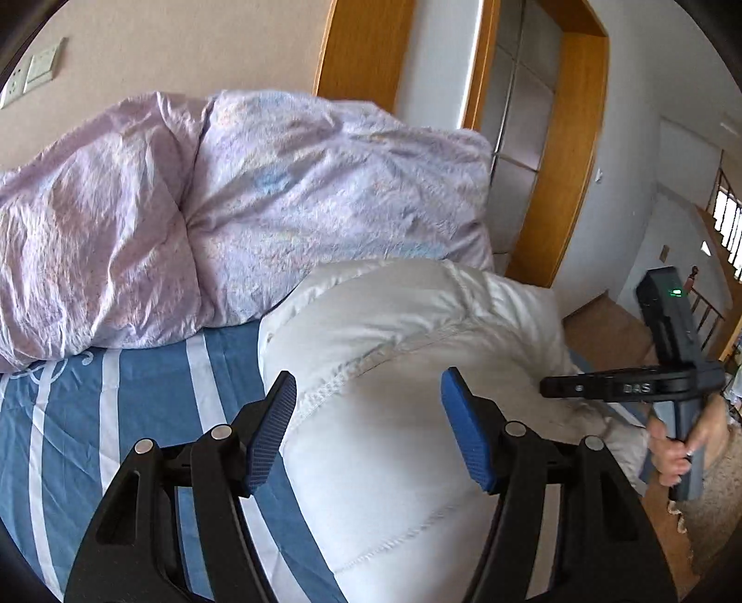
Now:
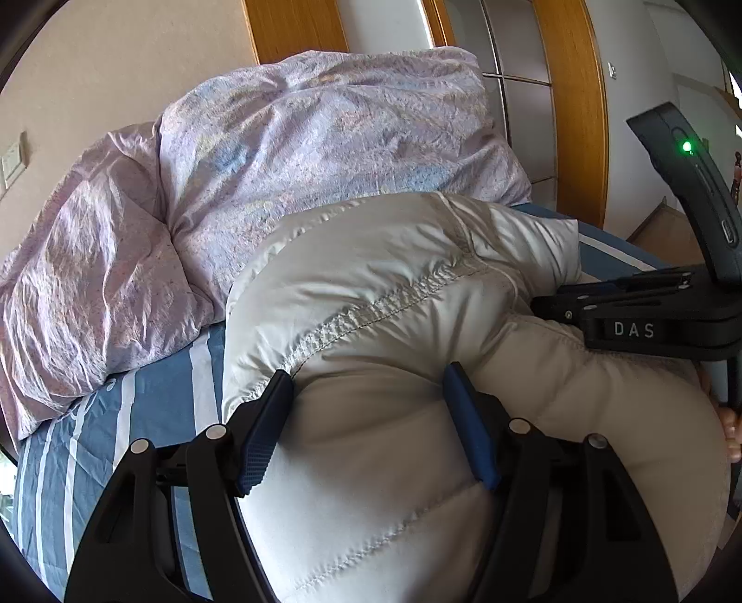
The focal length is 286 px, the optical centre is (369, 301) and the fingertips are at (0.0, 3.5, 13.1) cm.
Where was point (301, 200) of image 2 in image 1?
[324, 246]
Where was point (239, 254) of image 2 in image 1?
[256, 275]
